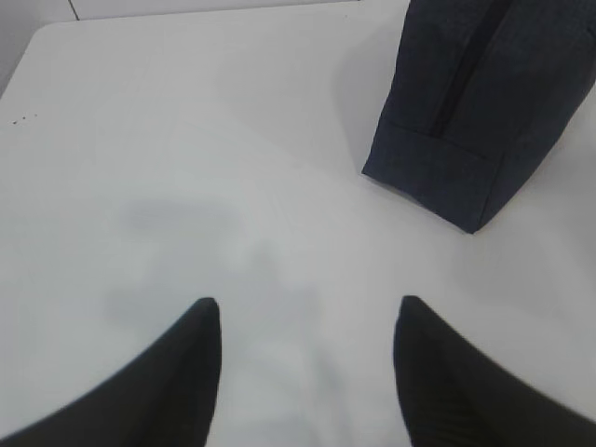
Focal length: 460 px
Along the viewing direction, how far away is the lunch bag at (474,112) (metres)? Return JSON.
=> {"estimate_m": 0.266}
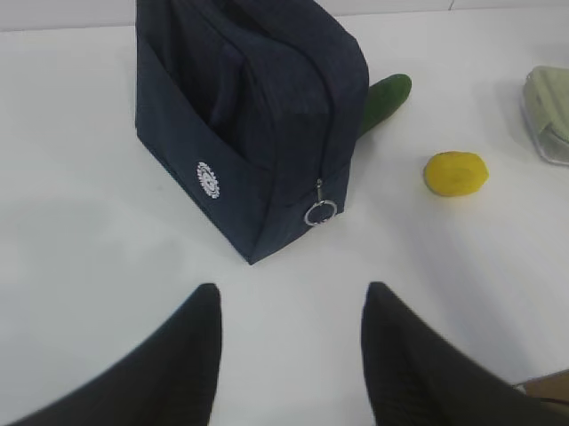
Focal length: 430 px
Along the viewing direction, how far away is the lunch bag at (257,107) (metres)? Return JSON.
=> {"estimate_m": 0.237}
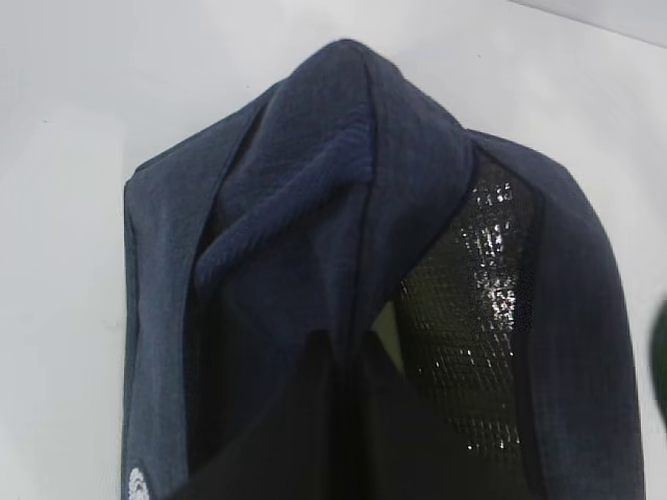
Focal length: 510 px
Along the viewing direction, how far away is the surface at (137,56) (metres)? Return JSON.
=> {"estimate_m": 0.285}
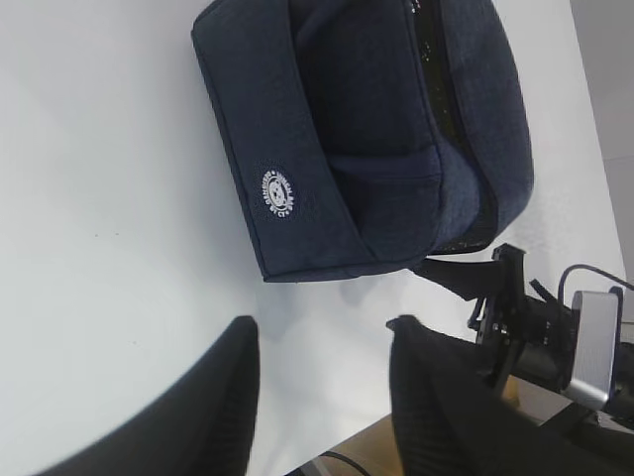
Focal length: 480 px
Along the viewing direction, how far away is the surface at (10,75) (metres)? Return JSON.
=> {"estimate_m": 0.259}
